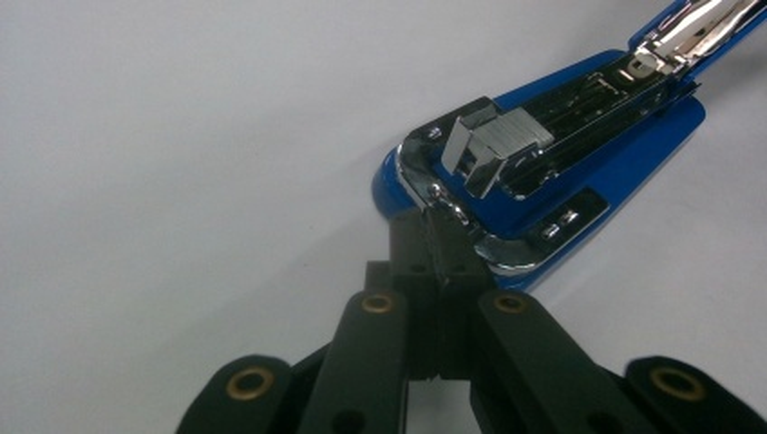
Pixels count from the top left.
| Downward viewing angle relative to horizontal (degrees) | 58 |
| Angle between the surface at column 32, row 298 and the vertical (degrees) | 90 |
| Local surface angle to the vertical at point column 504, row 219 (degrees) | 54 |
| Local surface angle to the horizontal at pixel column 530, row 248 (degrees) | 12 |
